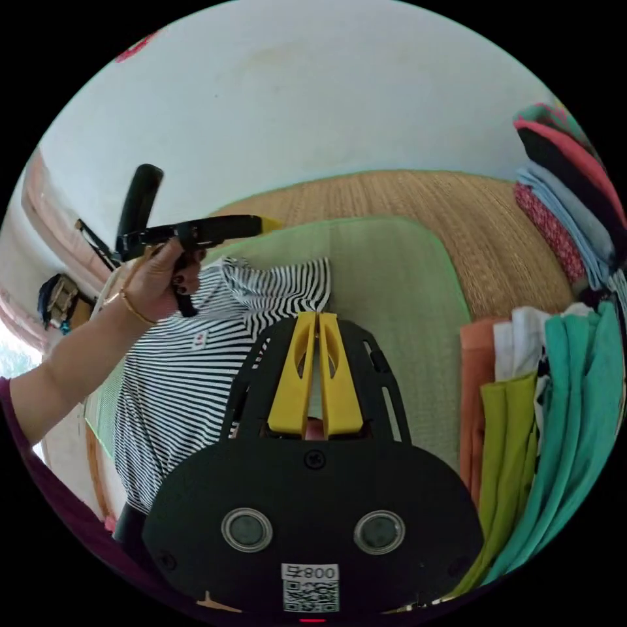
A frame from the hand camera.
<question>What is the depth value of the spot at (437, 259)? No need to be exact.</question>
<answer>30 cm.</answer>
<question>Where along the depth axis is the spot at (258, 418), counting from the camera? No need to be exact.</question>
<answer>6 cm.</answer>
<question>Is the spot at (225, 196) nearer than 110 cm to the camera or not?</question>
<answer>Yes.</answer>
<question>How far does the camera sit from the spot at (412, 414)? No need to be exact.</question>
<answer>21 cm.</answer>
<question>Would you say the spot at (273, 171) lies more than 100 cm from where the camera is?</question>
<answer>No.</answer>
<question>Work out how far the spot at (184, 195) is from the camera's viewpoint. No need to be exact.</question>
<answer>60 cm.</answer>
